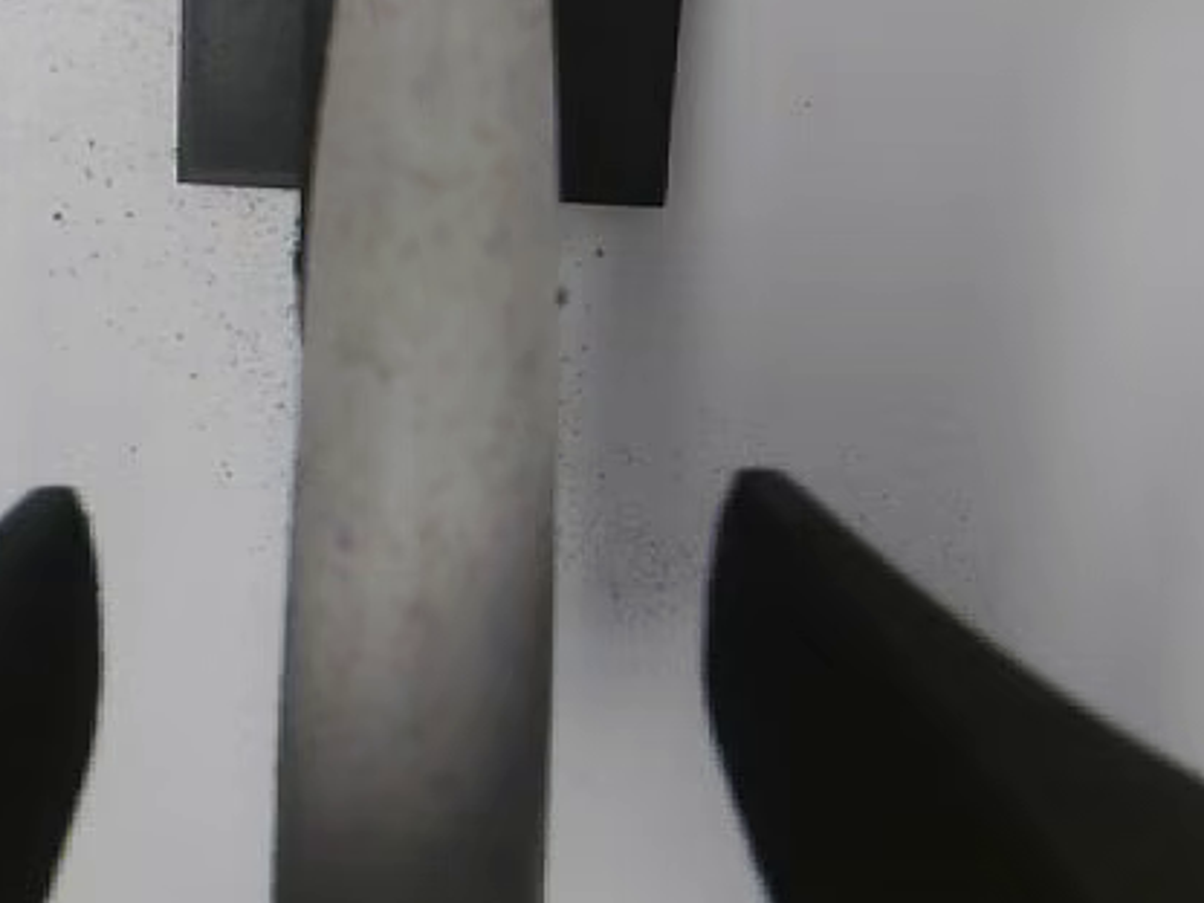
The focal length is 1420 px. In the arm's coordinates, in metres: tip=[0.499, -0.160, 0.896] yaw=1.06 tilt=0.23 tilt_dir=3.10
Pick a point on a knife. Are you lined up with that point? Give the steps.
Knife: at (421, 383)
Where the gripper would land: (411, 595)
Offset right in the picture ≈ 0.003 m
Offset up in the picture ≈ 0.027 m
Picture right, in the arm's axes = (cos(yaw), sin(yaw)) = (cos(1.06), sin(1.06)) = (0.489, 0.872)
Picture up, in the arm's axes = (-sin(yaw), cos(yaw)) = (-0.872, 0.489)
Move = offset right * picture right + offset up * picture up = 0.003 * (0.489, 0.872) + 0.027 * (-0.872, 0.489) = (-0.022, 0.016) m
Target = tip + move = (0.499, -0.160) + (-0.022, 0.016) = (0.477, -0.144) m
Distance to move = sqrt((-0.022)^2 + 0.016^2) = 0.027 m
Lined up (within 0.02 m)? 0.027 >= 0.02, so no
